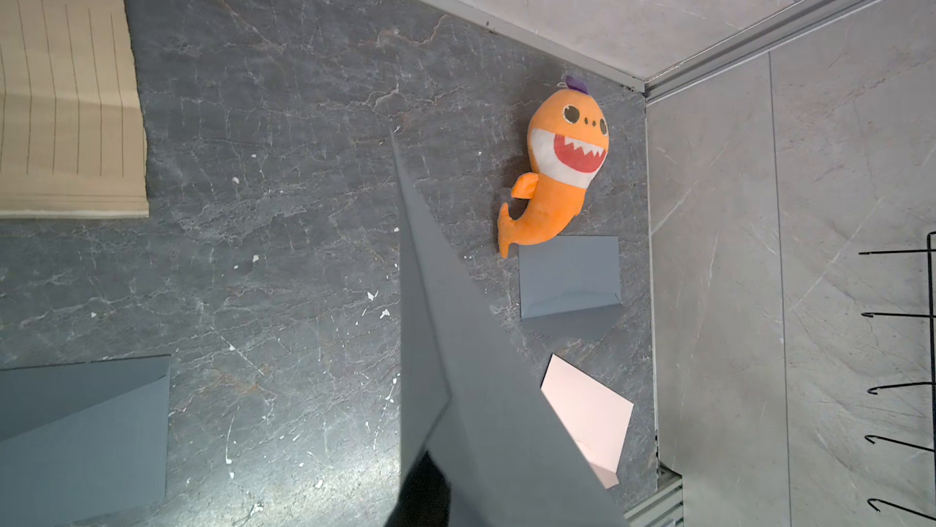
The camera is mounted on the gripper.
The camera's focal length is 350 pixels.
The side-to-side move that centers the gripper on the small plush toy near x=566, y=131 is 92 mm to the right.
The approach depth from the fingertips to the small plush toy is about 401 mm.
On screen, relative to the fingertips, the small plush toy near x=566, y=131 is higher.
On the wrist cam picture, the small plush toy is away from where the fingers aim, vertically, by 27 mm up.
